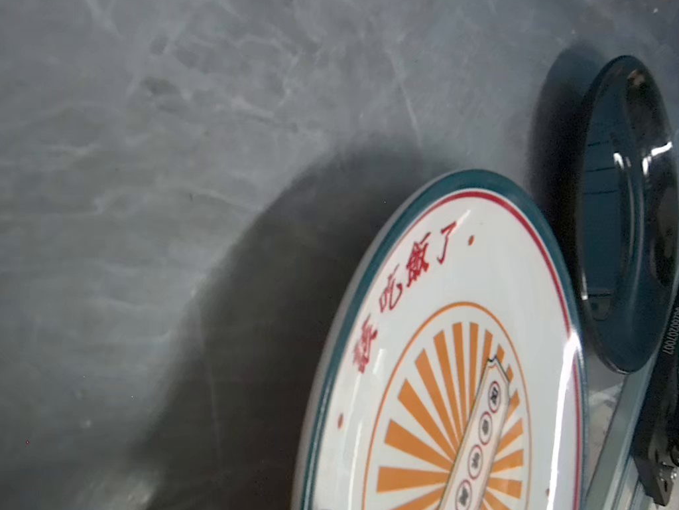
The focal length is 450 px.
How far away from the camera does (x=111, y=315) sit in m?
0.088

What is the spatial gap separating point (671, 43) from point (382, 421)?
379 millimetres

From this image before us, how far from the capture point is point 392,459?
0.426 ft

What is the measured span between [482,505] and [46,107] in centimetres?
17.5

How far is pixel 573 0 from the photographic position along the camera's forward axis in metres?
0.243

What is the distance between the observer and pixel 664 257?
301 mm

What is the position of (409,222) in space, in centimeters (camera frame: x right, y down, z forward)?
(1.7, -0.8, 11.9)

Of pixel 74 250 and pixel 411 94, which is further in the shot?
pixel 411 94

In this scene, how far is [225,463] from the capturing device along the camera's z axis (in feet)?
0.342

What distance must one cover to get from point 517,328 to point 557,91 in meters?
0.119

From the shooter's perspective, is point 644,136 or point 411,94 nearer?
point 411,94

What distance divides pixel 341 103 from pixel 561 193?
5.82 inches

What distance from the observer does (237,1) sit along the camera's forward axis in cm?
11.0

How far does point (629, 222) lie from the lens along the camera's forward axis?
28.1 cm

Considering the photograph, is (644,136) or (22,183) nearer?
(22,183)

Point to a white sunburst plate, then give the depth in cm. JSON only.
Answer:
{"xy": [445, 447], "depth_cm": 14.9}

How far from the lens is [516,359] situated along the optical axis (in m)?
0.177

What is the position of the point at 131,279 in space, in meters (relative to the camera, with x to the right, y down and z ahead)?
(-0.044, 0.005, 0.091)
